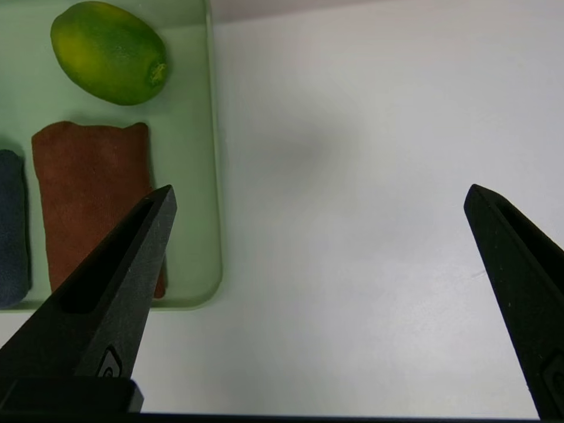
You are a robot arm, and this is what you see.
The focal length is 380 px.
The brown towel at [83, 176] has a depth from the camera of twenty-seven centimetres.
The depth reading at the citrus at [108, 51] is twenty-five centimetres.
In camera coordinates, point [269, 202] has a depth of thirty-one centimetres.
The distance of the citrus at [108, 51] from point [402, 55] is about twenty-one centimetres.
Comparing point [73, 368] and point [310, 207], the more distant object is point [310, 207].
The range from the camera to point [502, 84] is twenty-nine centimetres.
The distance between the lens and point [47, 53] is thirty-three centimetres.
